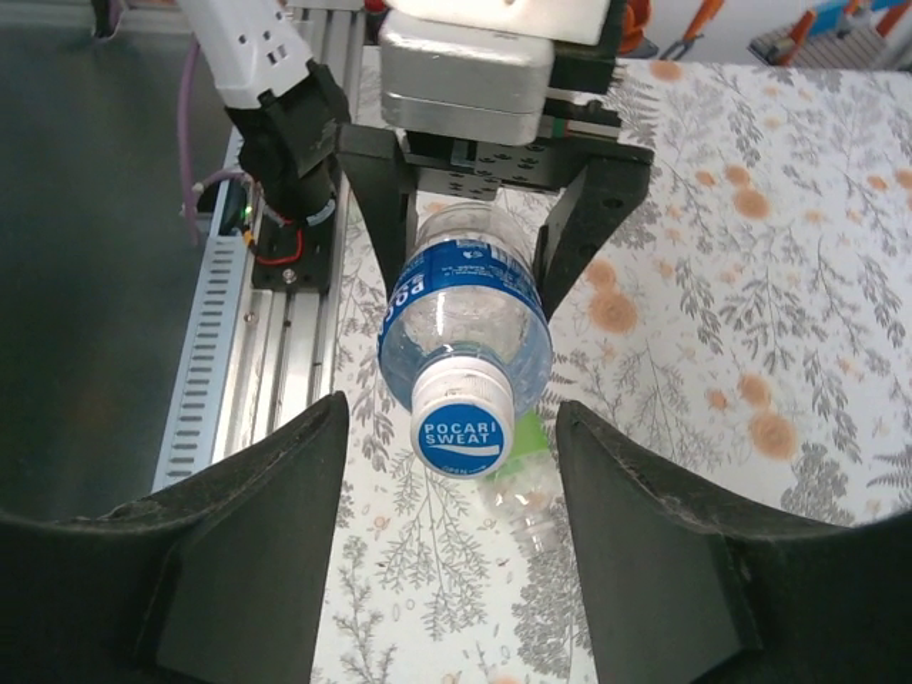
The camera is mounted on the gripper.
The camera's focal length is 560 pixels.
**The white cap width?**
29 millimeters

**What depth does the camera see the white cap at?**
156 millimeters

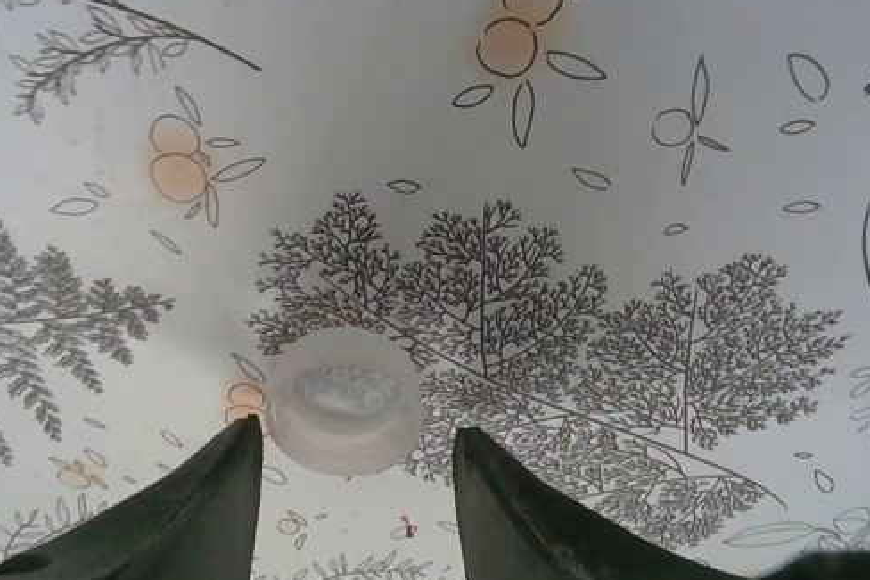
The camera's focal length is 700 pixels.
**The small translucent white bottle cap width?**
34 millimeters

**What depth does the camera see the small translucent white bottle cap at?**
154 millimeters

